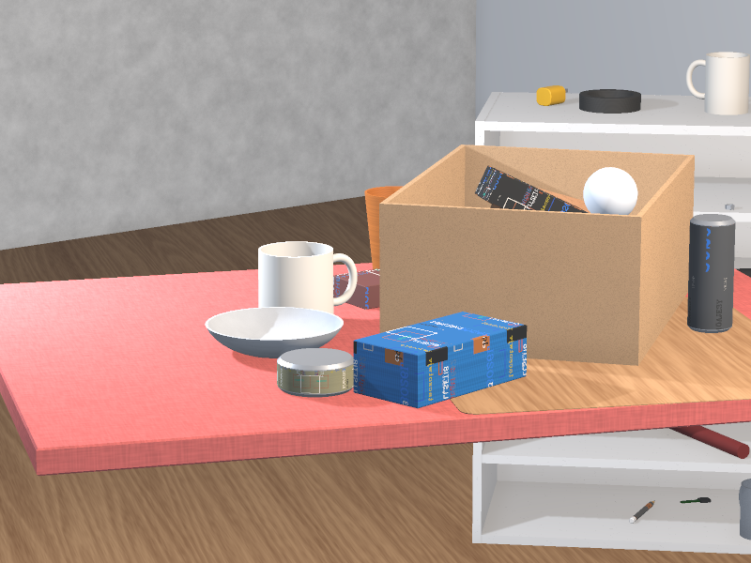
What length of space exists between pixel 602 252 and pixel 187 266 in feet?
11.281

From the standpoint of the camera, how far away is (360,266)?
3.417m

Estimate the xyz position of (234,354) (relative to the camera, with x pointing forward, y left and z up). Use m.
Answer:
(2.975, 0.161, -0.083)

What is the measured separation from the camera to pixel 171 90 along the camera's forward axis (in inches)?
262.99

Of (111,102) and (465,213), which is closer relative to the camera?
(465,213)

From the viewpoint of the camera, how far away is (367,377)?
9.154 feet

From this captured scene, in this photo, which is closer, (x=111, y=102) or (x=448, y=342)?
(x=448, y=342)

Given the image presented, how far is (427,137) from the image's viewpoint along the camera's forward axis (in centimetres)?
722.5

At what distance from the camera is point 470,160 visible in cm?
332.7

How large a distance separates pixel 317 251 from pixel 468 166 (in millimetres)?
299

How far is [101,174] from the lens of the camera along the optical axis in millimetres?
6597

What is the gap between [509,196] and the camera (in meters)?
3.035

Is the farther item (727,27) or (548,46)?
(548,46)

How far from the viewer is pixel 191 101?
6.723 metres

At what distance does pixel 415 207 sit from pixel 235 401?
0.332 m

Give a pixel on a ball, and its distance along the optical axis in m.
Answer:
[610,192], 3.174 m

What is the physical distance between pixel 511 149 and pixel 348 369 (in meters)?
0.604

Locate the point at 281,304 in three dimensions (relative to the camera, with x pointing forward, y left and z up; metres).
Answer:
(3.064, 0.111, -0.027)
